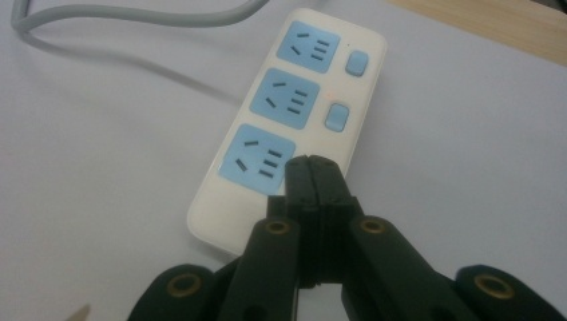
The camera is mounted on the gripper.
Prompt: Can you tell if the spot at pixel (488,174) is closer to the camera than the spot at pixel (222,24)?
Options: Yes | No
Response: No

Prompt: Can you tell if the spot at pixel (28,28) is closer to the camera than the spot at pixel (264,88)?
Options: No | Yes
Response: No

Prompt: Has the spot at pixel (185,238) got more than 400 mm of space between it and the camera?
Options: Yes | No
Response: No

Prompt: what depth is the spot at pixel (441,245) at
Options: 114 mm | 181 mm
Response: 181 mm

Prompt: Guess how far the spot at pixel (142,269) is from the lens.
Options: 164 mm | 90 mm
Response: 164 mm

